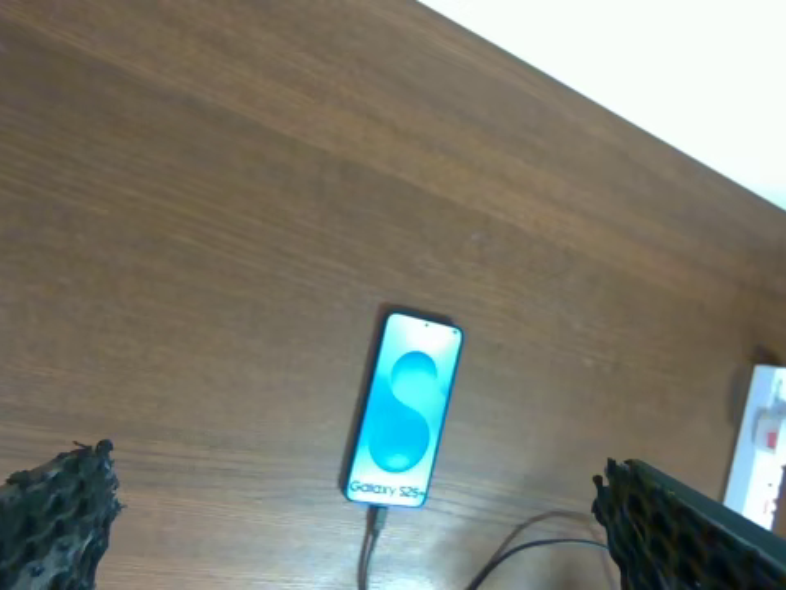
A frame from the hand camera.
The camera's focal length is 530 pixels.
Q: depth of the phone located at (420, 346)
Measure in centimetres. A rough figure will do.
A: roughly 45 centimetres
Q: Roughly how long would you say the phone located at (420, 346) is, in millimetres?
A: roughly 157 millimetres
